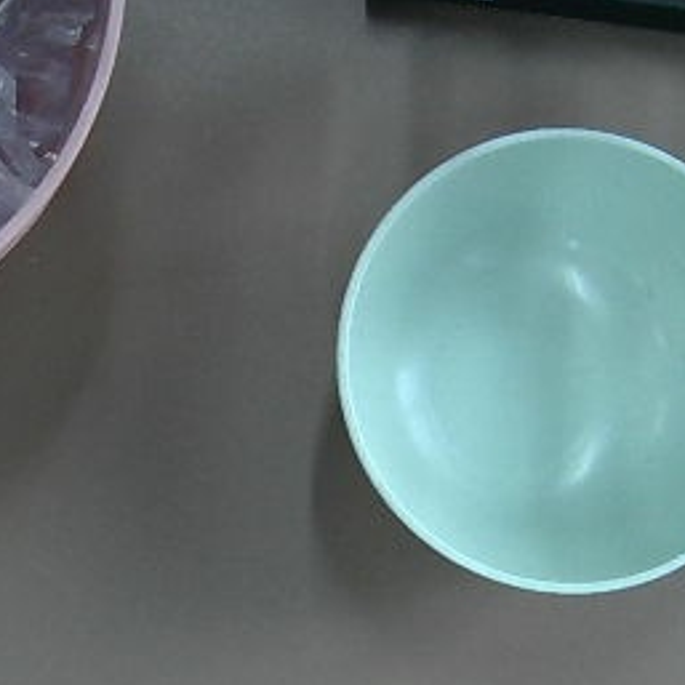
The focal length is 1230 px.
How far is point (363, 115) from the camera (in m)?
0.410
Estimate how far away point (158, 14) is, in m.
0.407
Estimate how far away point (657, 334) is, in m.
0.392
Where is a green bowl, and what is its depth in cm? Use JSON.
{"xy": [569, 342], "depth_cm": 40.2}
